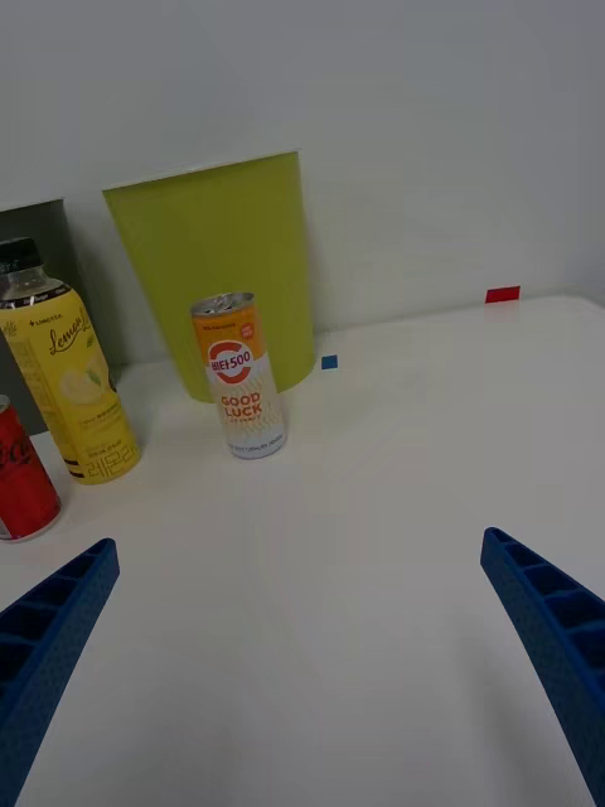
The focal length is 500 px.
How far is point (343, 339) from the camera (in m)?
0.642
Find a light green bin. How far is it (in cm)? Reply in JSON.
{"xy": [227, 272], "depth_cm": 46.1}
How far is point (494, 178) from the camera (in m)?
0.587
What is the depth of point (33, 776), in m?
0.227
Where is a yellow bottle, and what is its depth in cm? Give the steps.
Pixel: (66, 381)
Opposite edges: (23, 377), (99, 341)
Size in the image = sqrt((99 - 23)^2 + (377 - 341)^2) = 84 px
Actual size ≈ 6.5 cm
Depth = focal length * actual size / size in the image = 500 * 6.5 / 84 = 38.7 cm
